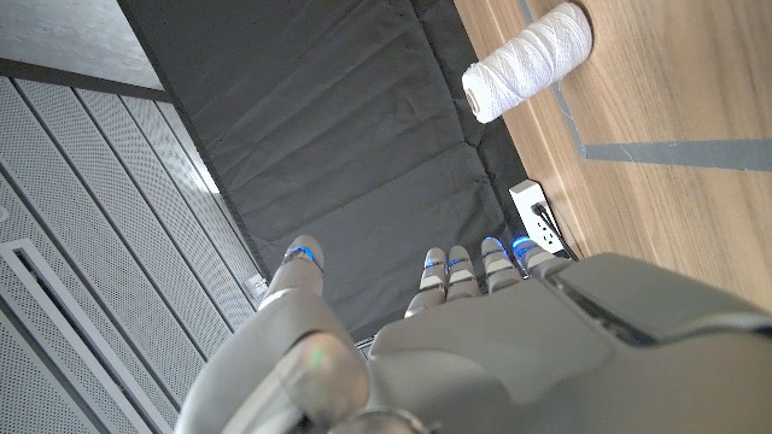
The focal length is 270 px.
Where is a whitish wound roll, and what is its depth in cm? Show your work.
Location: (550, 47)
Edge pixels: (513, 40), (545, 87)
Apparent size = √((545 - 513)² + (87 - 40)²) = 57 px
True size ≈ 4.8 cm
Distance from the camera = focal length · true size / apparent size = 270 · 4.8 / 57 = 22.7 cm
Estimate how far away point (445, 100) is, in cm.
66.2
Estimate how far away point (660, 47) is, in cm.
17.3
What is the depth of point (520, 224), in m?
0.68
